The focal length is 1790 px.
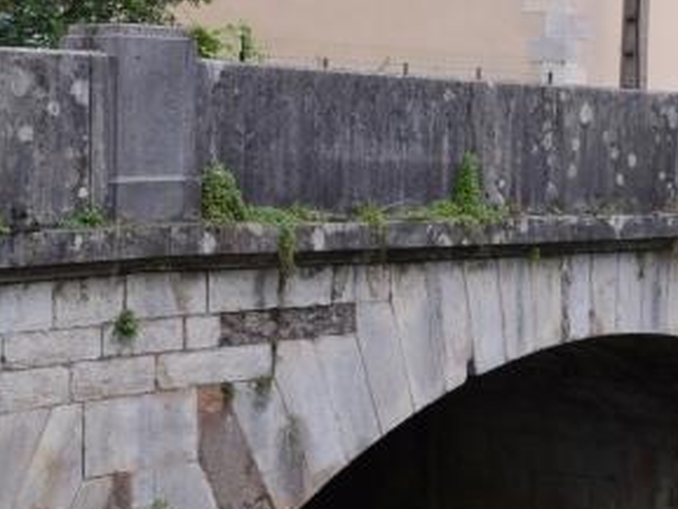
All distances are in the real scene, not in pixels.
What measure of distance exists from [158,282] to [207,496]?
80 centimetres

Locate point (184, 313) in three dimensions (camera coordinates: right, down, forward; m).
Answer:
(-0.52, 0.20, 6.00)

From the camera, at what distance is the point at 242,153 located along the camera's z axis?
6.18 meters

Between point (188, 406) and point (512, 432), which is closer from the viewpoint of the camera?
point (188, 406)

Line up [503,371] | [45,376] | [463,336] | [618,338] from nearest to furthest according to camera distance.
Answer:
[45,376], [463,336], [618,338], [503,371]

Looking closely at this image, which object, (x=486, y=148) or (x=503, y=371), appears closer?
(x=486, y=148)

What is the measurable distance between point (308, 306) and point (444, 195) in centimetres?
92

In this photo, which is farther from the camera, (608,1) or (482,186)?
(608,1)

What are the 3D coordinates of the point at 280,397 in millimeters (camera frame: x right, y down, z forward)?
(-209, 510, 6381)

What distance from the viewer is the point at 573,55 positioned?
514 inches

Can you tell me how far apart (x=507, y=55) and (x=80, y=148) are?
7.92 metres

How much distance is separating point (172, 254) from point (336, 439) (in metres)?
1.17

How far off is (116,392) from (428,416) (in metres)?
6.93

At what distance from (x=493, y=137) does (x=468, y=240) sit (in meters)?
0.51

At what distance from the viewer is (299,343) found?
643 cm

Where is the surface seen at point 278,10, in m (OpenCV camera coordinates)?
(-0.47, -1.88, 13.87)

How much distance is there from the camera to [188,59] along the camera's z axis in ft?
19.3

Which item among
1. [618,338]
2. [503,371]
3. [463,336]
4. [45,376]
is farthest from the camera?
[503,371]

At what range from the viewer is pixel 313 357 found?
6496 millimetres

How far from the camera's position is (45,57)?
5.45m

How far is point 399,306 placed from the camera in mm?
6864

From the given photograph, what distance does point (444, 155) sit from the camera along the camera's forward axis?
7.07 metres

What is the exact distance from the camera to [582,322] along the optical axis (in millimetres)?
7909
